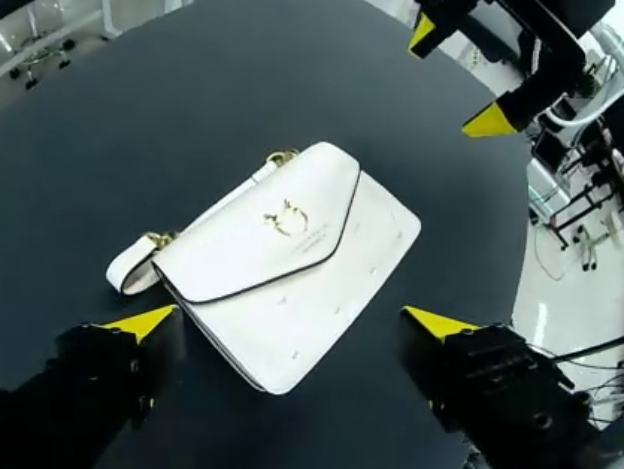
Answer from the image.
closer to viewer the surface at [275, 127] vs the surface at [391, 392] - The surface at [391, 392]
deeper of the surface at [276, 447] and the surface at [481, 315] - The surface at [481, 315]
depth at the surface at [217, 106] - 34.0 cm
depth reading for the surface at [135, 312] - 22.6 cm
depth to the surface at [81, 78] - 29.0 cm
